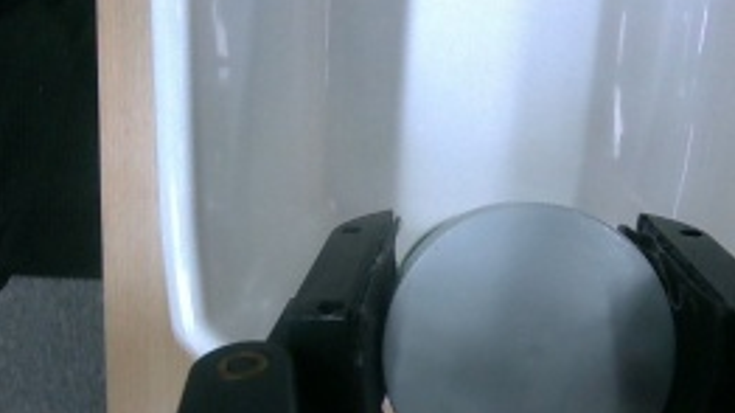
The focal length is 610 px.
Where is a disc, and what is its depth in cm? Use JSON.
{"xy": [531, 327], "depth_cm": 7.8}
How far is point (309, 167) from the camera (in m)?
0.25
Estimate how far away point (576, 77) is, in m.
0.25
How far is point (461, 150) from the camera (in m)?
0.25
